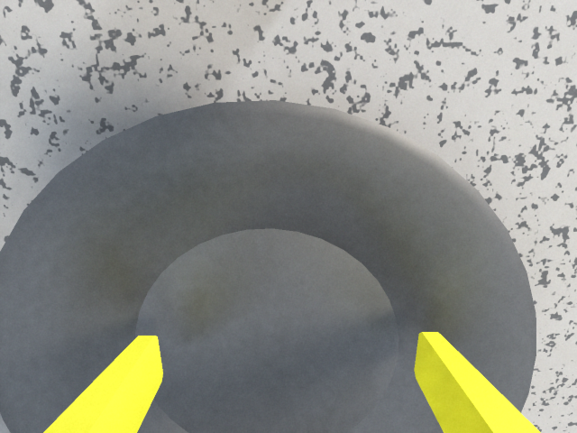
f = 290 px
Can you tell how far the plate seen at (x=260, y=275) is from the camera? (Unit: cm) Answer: 9.5 centimetres
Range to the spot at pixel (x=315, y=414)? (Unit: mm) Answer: 109 millimetres
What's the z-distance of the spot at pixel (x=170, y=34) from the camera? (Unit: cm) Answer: 8.1 centimetres
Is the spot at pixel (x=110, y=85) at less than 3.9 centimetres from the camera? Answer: No
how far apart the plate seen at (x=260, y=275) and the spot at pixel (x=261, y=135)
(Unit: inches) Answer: 1.8 inches
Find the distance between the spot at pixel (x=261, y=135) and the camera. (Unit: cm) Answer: 7.2 centimetres
